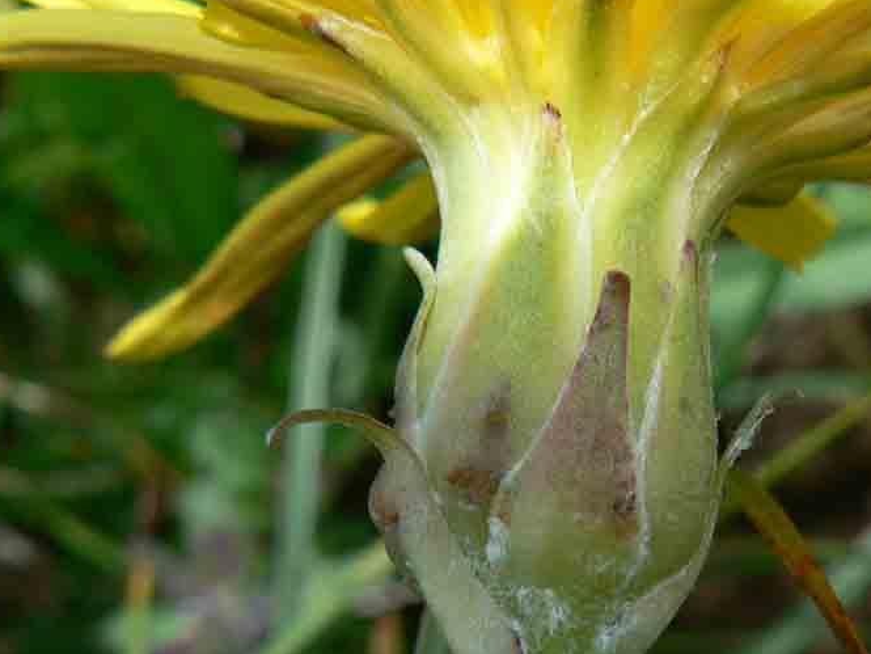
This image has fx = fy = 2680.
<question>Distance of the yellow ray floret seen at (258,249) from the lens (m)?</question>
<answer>0.094</answer>
